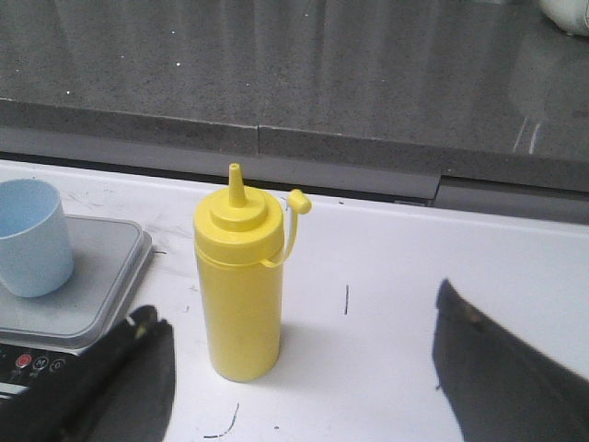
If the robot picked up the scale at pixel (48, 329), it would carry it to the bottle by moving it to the right in the frame.
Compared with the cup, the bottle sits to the right in the photo.
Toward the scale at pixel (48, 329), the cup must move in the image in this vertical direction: down.
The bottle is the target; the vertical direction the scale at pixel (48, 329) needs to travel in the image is up.
